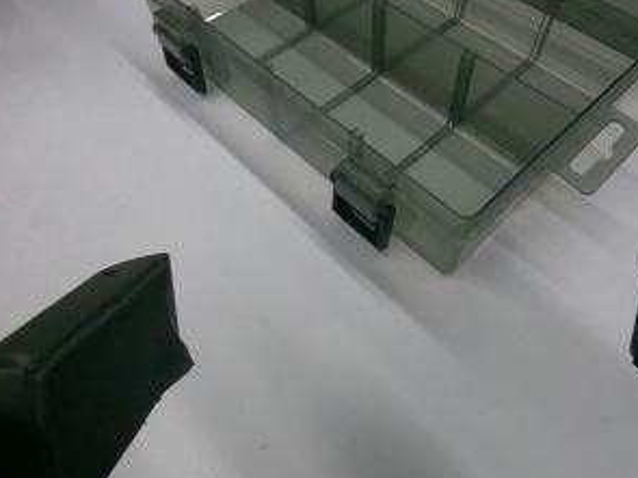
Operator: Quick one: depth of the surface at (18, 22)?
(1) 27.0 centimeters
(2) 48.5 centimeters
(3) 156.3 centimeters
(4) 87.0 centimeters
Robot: 1
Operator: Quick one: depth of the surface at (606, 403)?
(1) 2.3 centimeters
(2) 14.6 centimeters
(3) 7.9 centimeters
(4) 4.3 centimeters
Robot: 2
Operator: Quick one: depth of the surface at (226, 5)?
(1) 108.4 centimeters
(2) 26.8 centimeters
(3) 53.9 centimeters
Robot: 2
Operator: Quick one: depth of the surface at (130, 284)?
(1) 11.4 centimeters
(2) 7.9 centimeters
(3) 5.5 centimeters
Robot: 2
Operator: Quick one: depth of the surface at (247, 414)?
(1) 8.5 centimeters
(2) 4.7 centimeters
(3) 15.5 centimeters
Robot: 3
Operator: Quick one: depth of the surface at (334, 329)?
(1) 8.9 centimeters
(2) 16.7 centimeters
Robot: 2
